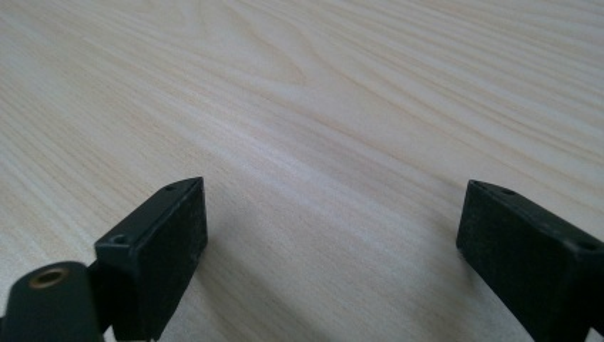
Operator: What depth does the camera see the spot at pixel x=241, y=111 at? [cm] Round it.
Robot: 13 centimetres
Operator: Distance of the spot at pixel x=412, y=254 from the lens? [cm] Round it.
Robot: 10 centimetres
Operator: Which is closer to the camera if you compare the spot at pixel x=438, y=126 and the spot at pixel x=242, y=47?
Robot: The spot at pixel x=438, y=126
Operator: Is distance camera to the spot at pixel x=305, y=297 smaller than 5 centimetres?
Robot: No
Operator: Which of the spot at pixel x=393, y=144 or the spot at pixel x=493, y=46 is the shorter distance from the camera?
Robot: The spot at pixel x=393, y=144
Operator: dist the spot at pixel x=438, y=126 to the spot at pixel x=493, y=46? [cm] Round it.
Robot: 6 centimetres
